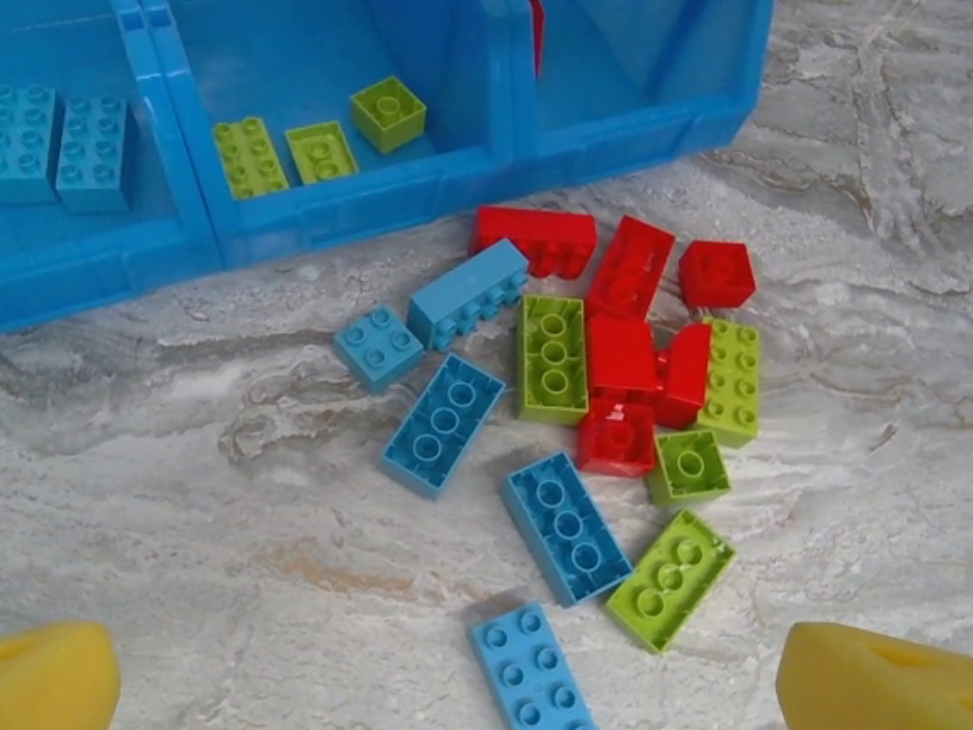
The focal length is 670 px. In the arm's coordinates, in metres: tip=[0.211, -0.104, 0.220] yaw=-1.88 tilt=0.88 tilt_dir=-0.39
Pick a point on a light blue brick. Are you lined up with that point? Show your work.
Light blue brick: pixel (540, 690)
Where the gripper would land, going straight down: (395, 696)
Gap right in the picture ≈ 0.058 m
Gap up in the picture ≈ 0.002 m
Picture right, in the arm's axes = (cos(yaw), sin(yaw)) = (cos(-1.88), sin(-1.88)) = (-0.304, -0.953)
Picture up, in the arm's axes = (-sin(yaw), cos(yaw)) = (0.953, -0.304)
Move = gap right · picture right + gap up · picture up = 0.058 · (-0.304, -0.953) + 0.002 · (0.953, -0.304) = (-0.016, -0.056) m
New position = tip + move = (0.211, -0.104) + (-0.016, -0.056) = (0.195, -0.160) m
Length of the move = √((-0.016)² + (-0.056)²) = 0.058 m
Lined up (within 0.02 m)? 0.058 ≥ 0.02, so no
